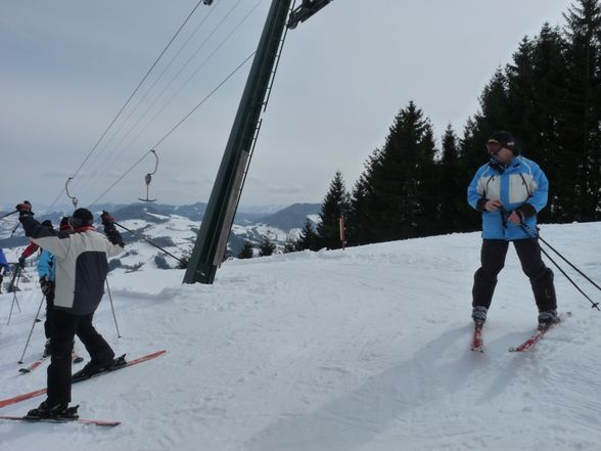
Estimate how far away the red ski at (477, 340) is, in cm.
383.5
